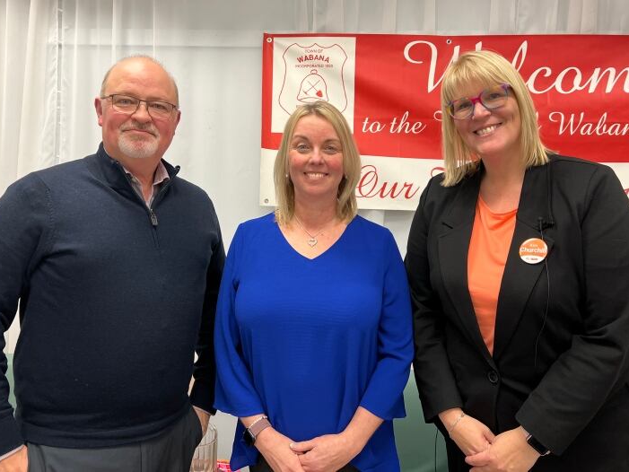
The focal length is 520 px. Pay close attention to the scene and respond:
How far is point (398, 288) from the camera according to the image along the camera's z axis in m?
1.43

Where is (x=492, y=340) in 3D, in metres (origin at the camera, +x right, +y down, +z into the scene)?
(0.45, 0.26, 1.31)

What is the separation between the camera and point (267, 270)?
55.4 inches

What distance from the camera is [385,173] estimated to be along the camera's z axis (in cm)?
259

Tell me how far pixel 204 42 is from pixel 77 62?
2.18 ft

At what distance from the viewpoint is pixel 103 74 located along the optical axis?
107 inches

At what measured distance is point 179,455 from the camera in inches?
57.9

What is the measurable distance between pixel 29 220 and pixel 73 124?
5.51ft

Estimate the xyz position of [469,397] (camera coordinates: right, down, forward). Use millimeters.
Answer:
(399, 416, 1338)

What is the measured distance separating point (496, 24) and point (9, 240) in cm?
232

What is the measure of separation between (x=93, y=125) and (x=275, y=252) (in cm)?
179

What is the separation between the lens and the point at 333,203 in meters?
1.56

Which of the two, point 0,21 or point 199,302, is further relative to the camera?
point 0,21

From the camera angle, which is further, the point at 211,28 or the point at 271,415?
the point at 211,28

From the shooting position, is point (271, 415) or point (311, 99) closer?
point (271, 415)

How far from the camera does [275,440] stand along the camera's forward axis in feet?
4.40

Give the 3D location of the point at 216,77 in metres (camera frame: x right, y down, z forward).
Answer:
(-0.51, -0.83, 2.71)

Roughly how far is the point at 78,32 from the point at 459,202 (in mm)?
2267

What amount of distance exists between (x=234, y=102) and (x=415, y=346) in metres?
1.77

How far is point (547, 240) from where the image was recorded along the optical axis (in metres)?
1.23

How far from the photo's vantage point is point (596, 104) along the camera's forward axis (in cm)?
248
